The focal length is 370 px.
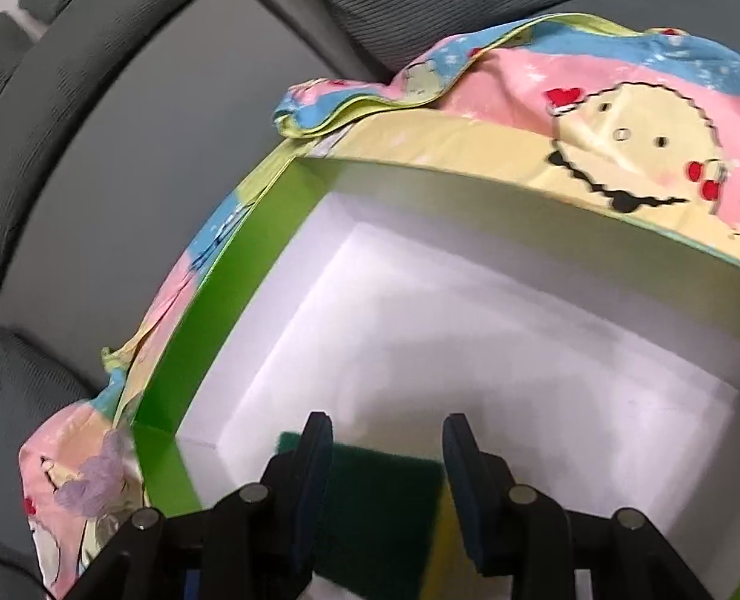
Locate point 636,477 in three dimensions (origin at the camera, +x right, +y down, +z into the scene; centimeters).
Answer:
(10.1, 6.6, 10.2)

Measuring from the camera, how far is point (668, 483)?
0.301 ft

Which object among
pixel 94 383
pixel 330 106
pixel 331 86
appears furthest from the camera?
pixel 94 383

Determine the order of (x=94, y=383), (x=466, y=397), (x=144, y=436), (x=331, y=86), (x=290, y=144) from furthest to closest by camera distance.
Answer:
(x=94, y=383), (x=290, y=144), (x=331, y=86), (x=144, y=436), (x=466, y=397)

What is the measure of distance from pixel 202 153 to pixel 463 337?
498mm

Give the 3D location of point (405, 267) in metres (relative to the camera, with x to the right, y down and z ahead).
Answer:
(0.020, -0.019, 0.213)

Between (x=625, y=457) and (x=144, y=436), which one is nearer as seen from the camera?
(x=625, y=457)

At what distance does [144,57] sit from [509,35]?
0.502 metres

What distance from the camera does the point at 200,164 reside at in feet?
1.627

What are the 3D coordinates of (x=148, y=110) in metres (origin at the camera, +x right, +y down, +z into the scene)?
(-0.337, -0.293, 0.434)

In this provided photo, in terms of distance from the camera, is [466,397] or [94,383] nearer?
[466,397]

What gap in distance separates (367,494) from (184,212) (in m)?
0.530

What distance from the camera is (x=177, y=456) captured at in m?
0.193

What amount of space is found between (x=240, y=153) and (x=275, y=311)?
383 mm

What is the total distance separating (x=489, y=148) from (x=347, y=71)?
378 mm

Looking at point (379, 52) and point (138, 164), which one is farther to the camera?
point (138, 164)

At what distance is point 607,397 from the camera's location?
12.3 centimetres

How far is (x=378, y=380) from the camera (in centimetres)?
18.8

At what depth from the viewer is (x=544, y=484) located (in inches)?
4.77

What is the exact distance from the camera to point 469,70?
312 mm

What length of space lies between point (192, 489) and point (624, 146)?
342 millimetres

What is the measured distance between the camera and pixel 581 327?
14.2 cm

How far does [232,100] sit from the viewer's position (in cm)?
46.9
